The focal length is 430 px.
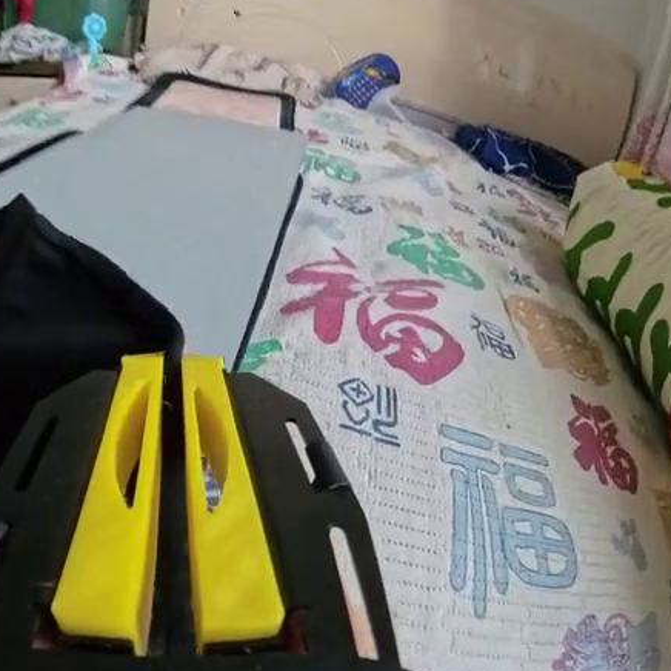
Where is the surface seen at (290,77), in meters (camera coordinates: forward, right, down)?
(2.953, -0.210, -1.891)

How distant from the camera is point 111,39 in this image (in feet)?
9.577

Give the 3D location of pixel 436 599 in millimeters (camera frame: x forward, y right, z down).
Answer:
(550, 164, 352)

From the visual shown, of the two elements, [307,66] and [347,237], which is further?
[307,66]

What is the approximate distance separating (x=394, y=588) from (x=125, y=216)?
1.025 metres

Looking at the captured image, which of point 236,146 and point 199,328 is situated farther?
point 236,146

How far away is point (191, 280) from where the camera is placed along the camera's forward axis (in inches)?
34.79

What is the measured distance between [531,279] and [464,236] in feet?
0.929

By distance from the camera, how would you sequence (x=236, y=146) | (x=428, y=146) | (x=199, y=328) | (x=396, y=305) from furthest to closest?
(x=428, y=146), (x=236, y=146), (x=396, y=305), (x=199, y=328)

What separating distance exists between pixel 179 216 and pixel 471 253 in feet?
3.161

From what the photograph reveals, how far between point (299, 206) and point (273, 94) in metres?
1.815

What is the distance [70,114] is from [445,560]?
232.6 centimetres

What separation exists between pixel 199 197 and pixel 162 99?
59.12 inches

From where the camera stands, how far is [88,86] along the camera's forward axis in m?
2.255

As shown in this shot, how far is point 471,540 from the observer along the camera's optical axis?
64.3 cm

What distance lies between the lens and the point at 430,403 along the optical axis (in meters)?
0.840

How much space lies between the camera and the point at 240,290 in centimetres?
91.8

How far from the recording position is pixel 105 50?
9.406 ft

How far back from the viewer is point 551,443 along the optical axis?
35.06 inches

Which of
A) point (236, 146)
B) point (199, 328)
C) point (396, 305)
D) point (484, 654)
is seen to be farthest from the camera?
point (236, 146)

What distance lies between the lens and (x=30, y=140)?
1355 mm

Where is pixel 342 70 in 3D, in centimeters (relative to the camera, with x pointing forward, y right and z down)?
(329.7, 19.6, -214.1)

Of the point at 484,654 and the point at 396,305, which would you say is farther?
the point at 396,305
